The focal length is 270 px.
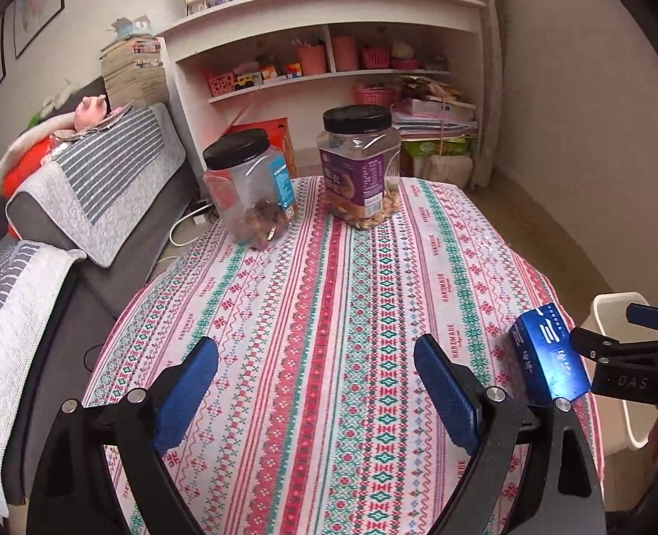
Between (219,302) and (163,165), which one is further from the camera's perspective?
(163,165)

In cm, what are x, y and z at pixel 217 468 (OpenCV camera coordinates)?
(-9.8, 18.2, 17.8)

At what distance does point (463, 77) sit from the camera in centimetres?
73.2

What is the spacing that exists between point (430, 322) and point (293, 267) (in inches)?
7.36

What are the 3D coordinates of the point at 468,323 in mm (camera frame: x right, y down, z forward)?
(151, 60, 259)

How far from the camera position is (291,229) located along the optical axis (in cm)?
41.9

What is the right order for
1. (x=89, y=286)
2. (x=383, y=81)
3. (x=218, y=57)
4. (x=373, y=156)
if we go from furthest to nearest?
(x=383, y=81) > (x=218, y=57) > (x=89, y=286) > (x=373, y=156)

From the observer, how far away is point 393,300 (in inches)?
11.86

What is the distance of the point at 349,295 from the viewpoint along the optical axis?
31.4cm

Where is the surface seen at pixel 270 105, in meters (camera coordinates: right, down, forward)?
(-0.248, -0.710, 1.003)

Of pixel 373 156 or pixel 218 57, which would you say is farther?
pixel 218 57

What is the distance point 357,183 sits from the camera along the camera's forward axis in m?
0.342

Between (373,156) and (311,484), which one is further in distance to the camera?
(373,156)

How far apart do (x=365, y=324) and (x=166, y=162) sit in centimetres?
97.5

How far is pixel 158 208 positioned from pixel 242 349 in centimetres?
80.2

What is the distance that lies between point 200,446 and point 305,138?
48.27 inches

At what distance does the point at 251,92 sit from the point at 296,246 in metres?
0.933

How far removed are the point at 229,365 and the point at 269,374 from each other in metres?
0.047

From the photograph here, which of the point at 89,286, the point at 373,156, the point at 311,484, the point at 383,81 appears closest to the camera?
the point at 311,484

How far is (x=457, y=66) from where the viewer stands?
29.11 inches

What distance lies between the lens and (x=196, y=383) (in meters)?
0.086

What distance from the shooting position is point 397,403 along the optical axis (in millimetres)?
216

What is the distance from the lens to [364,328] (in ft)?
0.915
